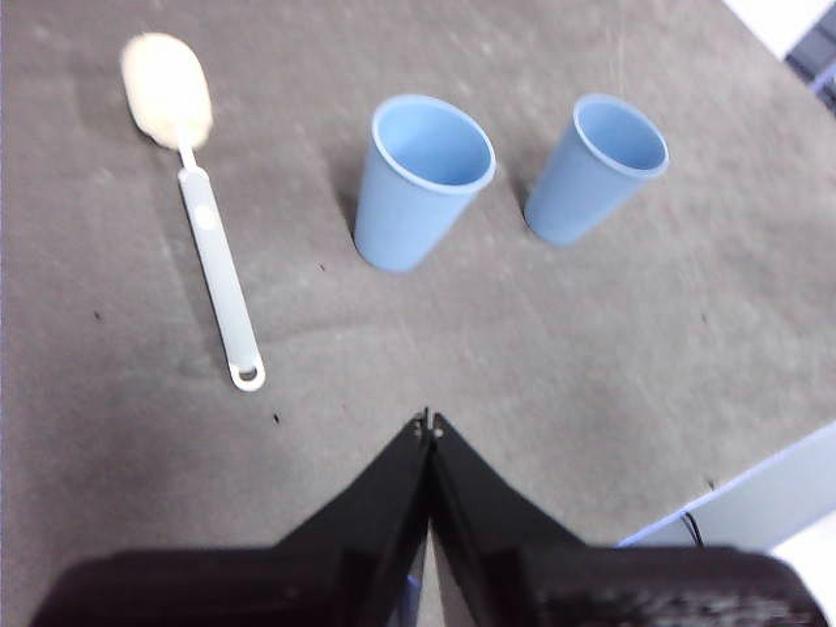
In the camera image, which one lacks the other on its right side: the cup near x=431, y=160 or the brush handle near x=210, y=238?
the cup
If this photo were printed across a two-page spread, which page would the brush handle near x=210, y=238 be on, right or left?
left
